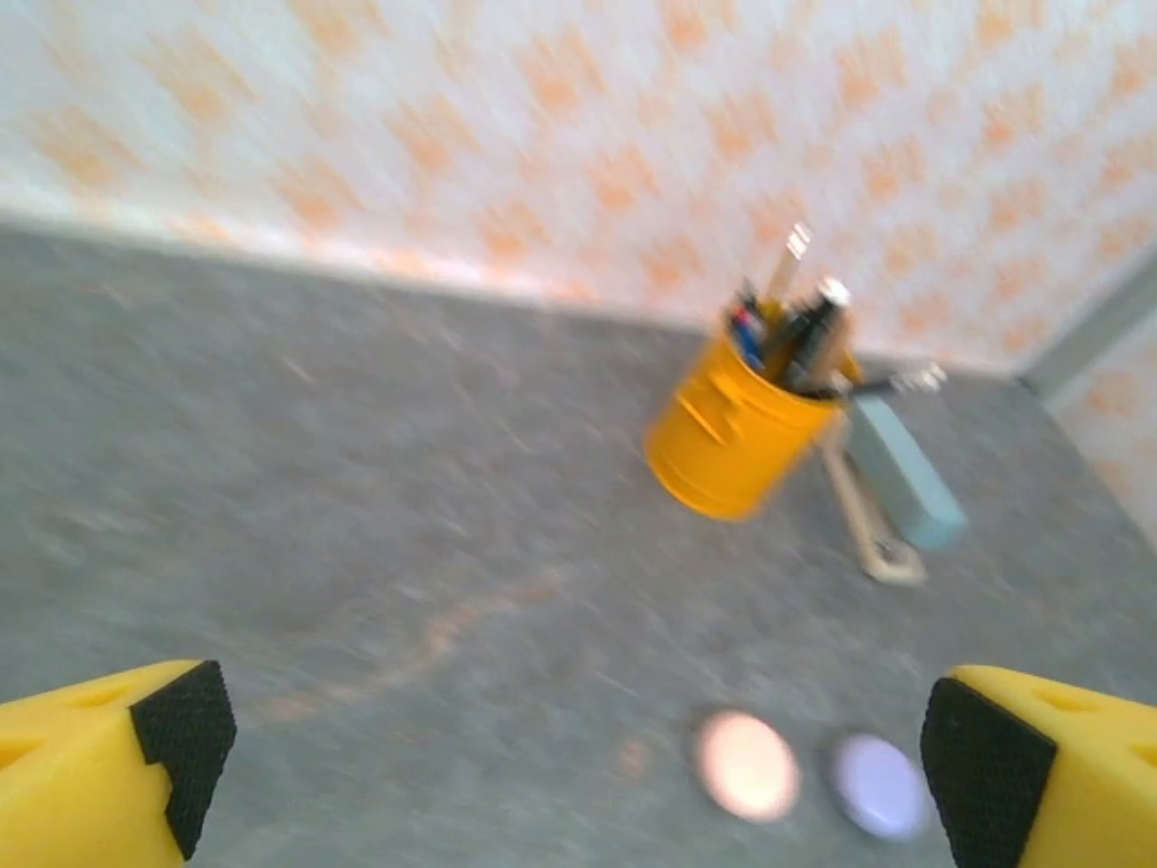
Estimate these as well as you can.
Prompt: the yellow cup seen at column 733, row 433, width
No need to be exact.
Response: It measures about 3 inches.

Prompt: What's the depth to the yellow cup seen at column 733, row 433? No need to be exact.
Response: Its depth is about 16 inches.

